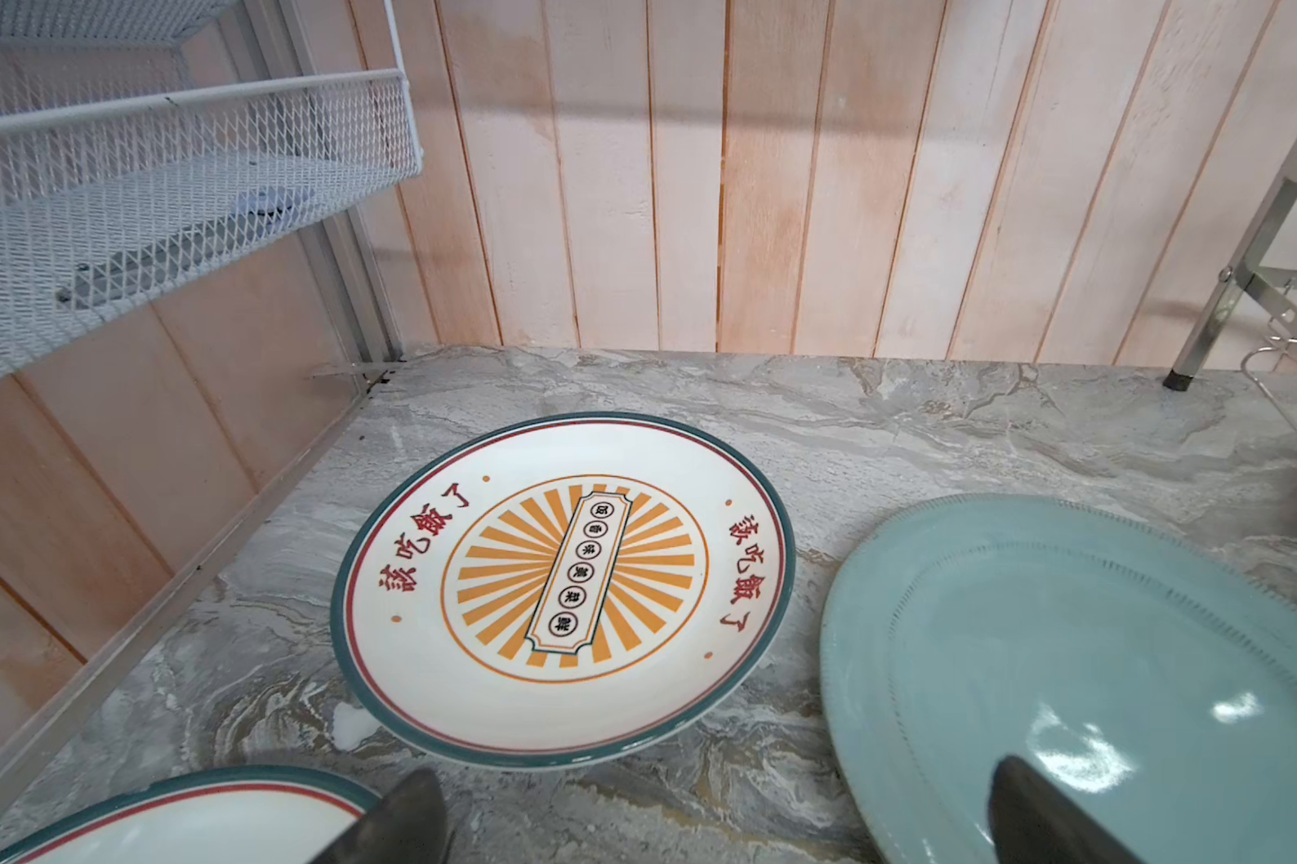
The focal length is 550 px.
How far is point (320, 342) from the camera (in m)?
0.42
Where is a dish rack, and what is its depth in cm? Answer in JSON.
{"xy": [124, 180], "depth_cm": 17.7}
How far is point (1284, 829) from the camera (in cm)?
18.9
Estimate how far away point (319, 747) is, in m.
0.20
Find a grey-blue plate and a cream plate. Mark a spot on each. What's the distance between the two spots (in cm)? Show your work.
Grey-blue plate: at (1039, 632), depth ≈ 24.8 cm
Cream plate: at (565, 581), depth ≈ 26.3 cm
Gap in the image plane ≈ 21.9 cm
Depth gap = 26.3 - 24.8 = 1.5 cm
Total distance = √(gap in the image plane² + depth gap²) = √(21.9² + 1.5²) = 22.0 cm
